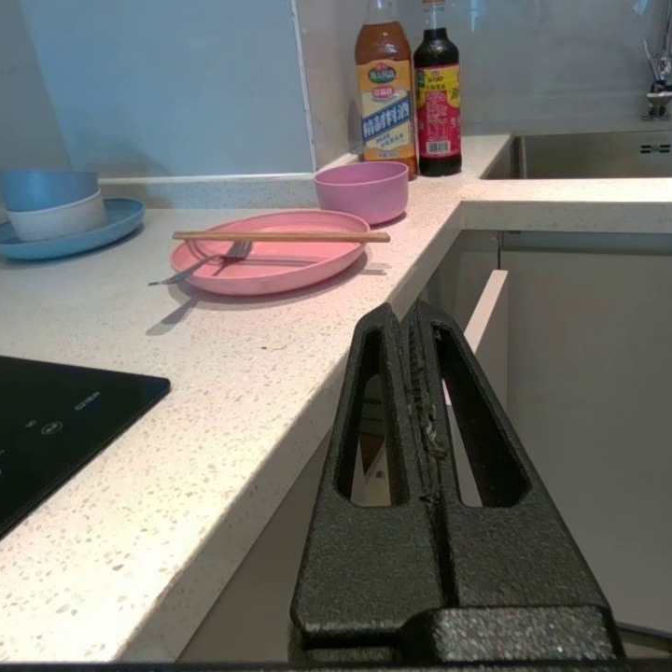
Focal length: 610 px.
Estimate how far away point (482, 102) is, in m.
1.282
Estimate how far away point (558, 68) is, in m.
1.201
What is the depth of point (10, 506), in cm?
32.0
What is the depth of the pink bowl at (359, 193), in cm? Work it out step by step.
True span ~ 10.8 cm
Endpoints: (316, 193), (407, 193)
Apparent span = 407 - 316 = 91 px
Depth = focal length * true span / apparent span = 610 * 10.8 / 91 = 72.4 cm
